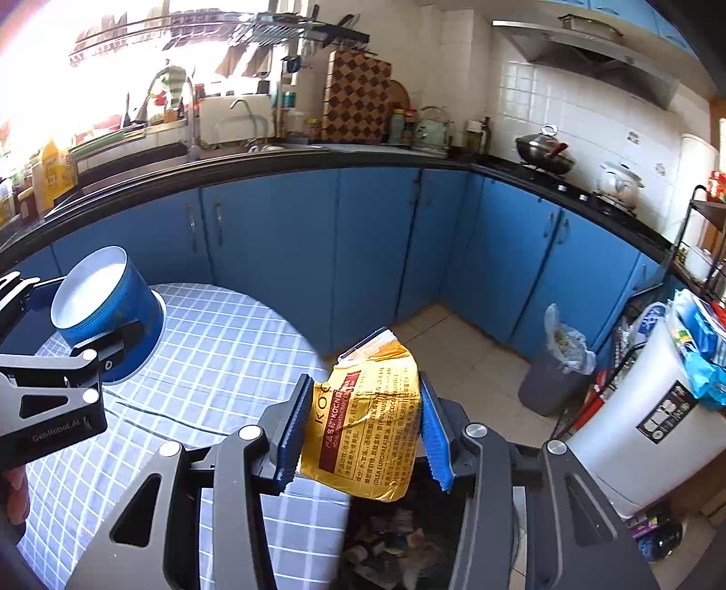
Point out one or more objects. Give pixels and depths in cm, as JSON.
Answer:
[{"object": "yellow wrapper", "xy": [363, 418], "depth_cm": 9.5}, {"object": "lined grey bin", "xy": [554, 381], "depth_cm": 85.4}]

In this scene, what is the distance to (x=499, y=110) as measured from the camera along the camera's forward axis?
123.8cm

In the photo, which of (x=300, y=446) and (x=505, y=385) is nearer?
(x=300, y=446)

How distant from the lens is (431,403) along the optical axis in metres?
0.090

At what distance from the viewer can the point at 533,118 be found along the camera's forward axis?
3.622 feet

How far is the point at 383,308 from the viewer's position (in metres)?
1.200

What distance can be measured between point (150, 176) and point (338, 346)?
0.900 metres

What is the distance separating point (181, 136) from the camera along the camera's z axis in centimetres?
73.2

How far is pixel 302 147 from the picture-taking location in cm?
75.1

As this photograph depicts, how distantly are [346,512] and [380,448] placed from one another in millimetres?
162

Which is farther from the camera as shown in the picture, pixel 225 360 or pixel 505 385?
pixel 505 385

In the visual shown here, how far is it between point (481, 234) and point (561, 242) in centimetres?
38.5

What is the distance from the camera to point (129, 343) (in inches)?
4.71

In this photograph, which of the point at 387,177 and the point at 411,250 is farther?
the point at 411,250

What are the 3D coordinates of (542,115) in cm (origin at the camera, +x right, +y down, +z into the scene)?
(103.3, -110.1, 105.6)

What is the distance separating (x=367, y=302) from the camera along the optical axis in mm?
1104

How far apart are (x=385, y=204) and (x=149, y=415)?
0.864 m

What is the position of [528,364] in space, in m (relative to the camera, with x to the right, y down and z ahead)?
(0.831, 0.277, 1.199)
